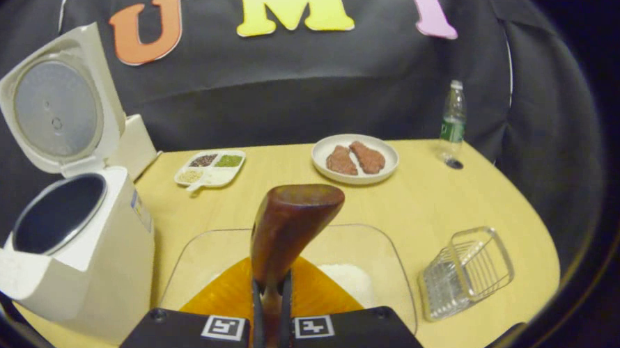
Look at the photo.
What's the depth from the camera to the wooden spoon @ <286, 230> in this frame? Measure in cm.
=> I'd say 8.1cm.
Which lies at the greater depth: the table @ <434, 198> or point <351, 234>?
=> The table @ <434, 198>, it's more distant.
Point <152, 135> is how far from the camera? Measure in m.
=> It's about 0.629m away.
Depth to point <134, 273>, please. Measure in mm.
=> Somewhere near 178mm.
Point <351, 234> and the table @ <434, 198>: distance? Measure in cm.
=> It's about 19.9cm.
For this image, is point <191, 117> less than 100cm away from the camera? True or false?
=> true
